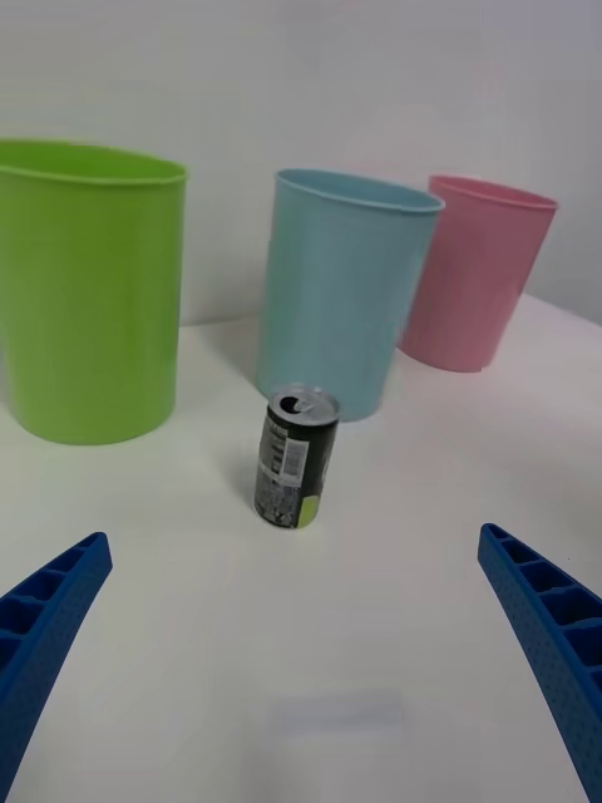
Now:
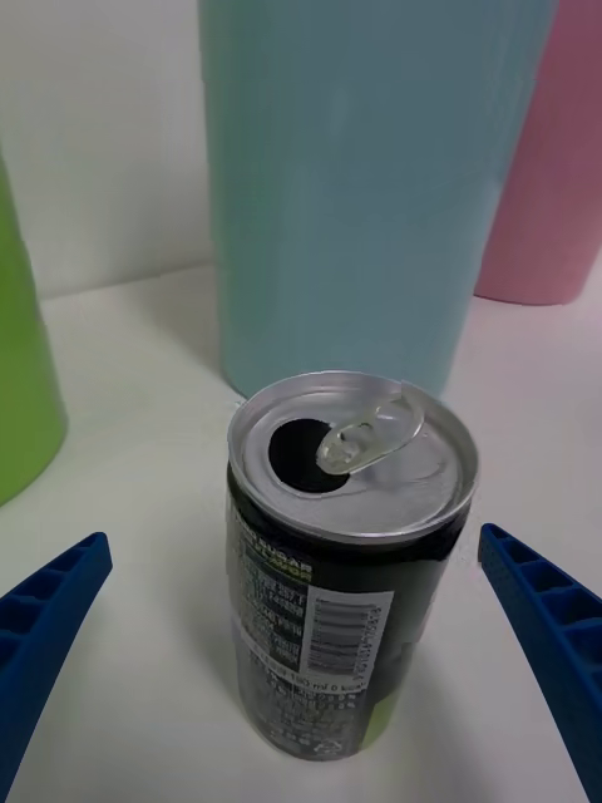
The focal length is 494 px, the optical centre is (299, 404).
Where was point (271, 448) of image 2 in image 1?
[281, 402]
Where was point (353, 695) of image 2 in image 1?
[296, 488]
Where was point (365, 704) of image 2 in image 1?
[300, 495]
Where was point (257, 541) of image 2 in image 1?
[274, 424]
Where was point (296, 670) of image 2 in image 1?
[278, 474]
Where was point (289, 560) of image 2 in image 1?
[282, 429]
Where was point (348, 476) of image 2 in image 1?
[301, 411]
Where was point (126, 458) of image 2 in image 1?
[205, 419]
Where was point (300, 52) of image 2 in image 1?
[312, 256]
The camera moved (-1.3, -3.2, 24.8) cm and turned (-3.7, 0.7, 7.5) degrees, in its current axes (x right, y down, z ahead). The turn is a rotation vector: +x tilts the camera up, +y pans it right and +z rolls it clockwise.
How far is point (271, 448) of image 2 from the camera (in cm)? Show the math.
Match in image 1: (281, 402)
Lens distortion: small
With the camera's turn undone = (281, 402) rotated by (3.7, -0.7, -7.5) degrees = (273, 373)
Shift in y = 373 - 448 = -75 px
Pixels from centre = 373 - 404 = -31 px
Depth = (focal length · move down - pixels from centre · move ahead) / shift = (494 · (-3.2) - (-31) · 24.8) / (-75) = (-1580.8 - (-768.8)) / (-75) = -812 / (-75) = 10.8 cm
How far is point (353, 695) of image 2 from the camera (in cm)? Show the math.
Match in image 1: (296, 488)
Lens distortion: small
With the camera's turn undone = (296, 488) rotated by (3.7, -0.7, -7.5) degrees = (299, 456)
Shift in y = 456 - 695 = -239 px
Pixels from centre = 456 - 404 = 52 px
Depth = (focal length · move down - pixels from centre · move ahead) / shift = (494 · (-3.2) - 52 · 24.8) / (-239) = (-1580.8 - 1289.6) / (-239) = -2870.4 / (-239) = 12.0 cm
